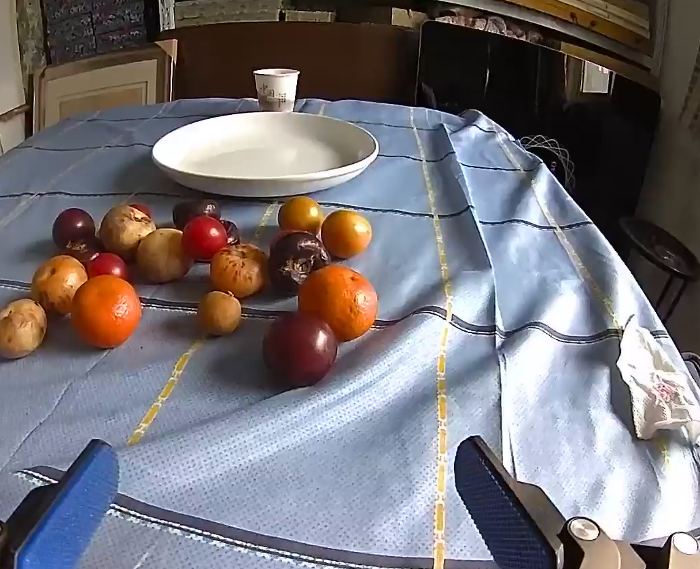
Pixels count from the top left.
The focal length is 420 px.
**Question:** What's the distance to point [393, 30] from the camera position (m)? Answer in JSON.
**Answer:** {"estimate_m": 1.25}

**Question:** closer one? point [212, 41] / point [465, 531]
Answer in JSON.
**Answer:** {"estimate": "point [465, 531]"}

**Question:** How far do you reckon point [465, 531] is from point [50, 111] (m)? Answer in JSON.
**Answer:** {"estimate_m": 1.86}

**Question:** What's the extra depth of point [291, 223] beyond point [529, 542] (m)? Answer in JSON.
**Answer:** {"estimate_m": 0.26}

